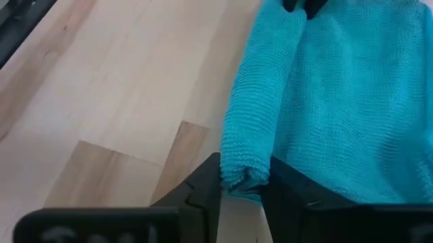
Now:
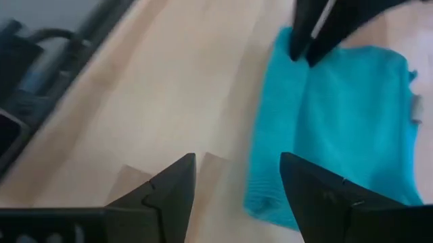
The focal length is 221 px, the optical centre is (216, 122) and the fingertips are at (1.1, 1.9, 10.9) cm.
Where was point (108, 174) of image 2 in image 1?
[59, 153]
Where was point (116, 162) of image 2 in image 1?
[70, 138]
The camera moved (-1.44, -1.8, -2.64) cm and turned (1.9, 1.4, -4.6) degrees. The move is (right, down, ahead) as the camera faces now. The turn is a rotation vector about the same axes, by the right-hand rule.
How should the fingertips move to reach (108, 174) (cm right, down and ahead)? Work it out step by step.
Same point in image 1: (59, 153)
Lens distortion: small
Without the rotation = (59, 153) rotated by (-1.9, -1.4, 4.6) degrees = (48, 148)
Disparity in x = 48 - 108 = -60 px
Pixels from centre = 48 - 216 = -168 px
Depth = (focal length · move right - pixels from centre · move ahead) / disparity = (221 · (-1.44) - (-168) · (-2.64)) / (-60) = (-318.24 - 443.52) / (-60) = -761.76 / (-60) = 12.7 cm
Right of the camera = (x - centre x) · depth / focal length = (108 - 216) · 12.7 / 221 = -6.2 cm
Down from the camera = (y - centre y) · depth / focal length = (174 - 122) · 12.7 / 221 = 3.0 cm
From the fingertips = (right, down, depth) - fingertips = (-6.2, 3.0, 12.7) - (1.1, 1.9, 10.9) = (-7.3, 1.1, 1.8) cm
Between the fingers? no
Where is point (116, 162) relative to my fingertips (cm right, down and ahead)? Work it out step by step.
Same point in image 1: (70, 138)
Lens distortion: small
Without the rotation = (70, 138) rotated by (-1.9, -1.4, 4.6) degrees = (61, 133)
Disparity in x = 61 - 116 = -55 px
Pixels from centre = 61 - 216 = -155 px
Depth = (focal length · move right - pixels from centre · move ahead) / disparity = (221 · (-1.44) - (-155) · (-2.64)) / (-55) = (-318.24 - 409.2) / (-55) = -727.44 / (-55) = 13.2 cm
Right of the camera = (x - centre x) · depth / focal length = (116 - 216) · 13.2 / 221 = -6.0 cm
Down from the camera = (y - centre y) · depth / focal length = (162 - 122) · 13.2 / 221 = 2.4 cm
From the fingertips = (right, down, depth) - fingertips = (-6.0, 2.4, 13.2) - (1.1, 1.9, 10.9) = (-7.1, 0.5, 2.3) cm
Between the fingers? no
